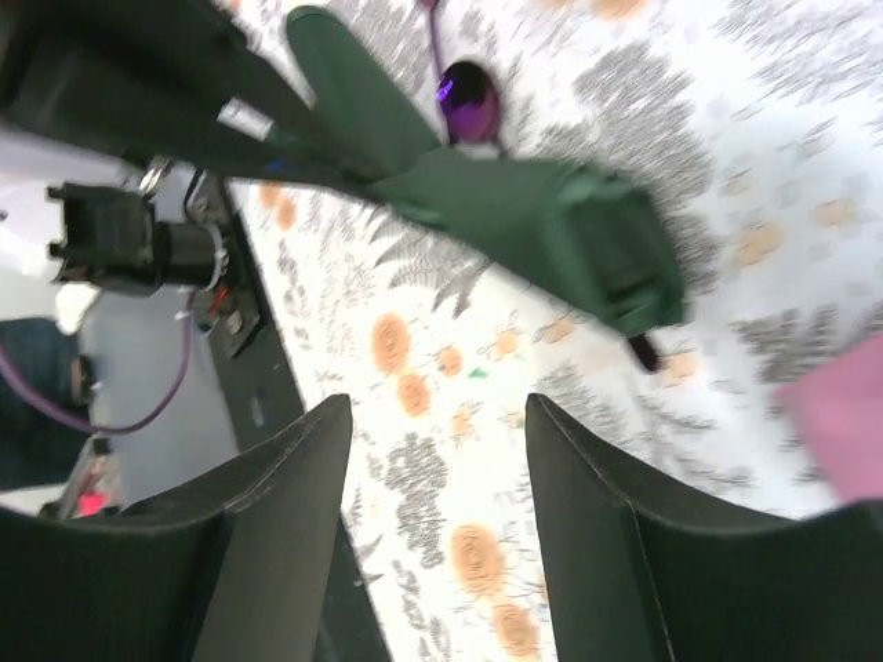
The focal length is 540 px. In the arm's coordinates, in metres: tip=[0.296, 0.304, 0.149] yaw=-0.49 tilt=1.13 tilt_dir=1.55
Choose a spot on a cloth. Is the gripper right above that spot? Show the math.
Cloth: pixel (832, 403)
Where the gripper would land: (643, 393)
Gap right in the picture ~ 0.074 m
Gap up in the picture ~ 0.000 m
Picture right, in the arm's axes = (cos(yaw), sin(yaw)) = (cos(-0.49), sin(-0.49)) = (0.882, -0.471)
Picture up, in the arm's axes = (-sin(yaw), cos(yaw)) = (0.471, 0.882)
Move = gap right * picture right + gap up * picture up = 0.074 * (0.882, -0.471) + 0.000 * (0.471, 0.882) = (0.065, -0.035) m
New position = tip + move = (0.296, 0.304) + (0.065, -0.035) = (0.361, 0.269) m
Distance to move = sqrt(0.065**2 + (-0.035)**2) = 0.074 m
Lined up (within 0.02 m)? 0.074 >= 0.02, so no
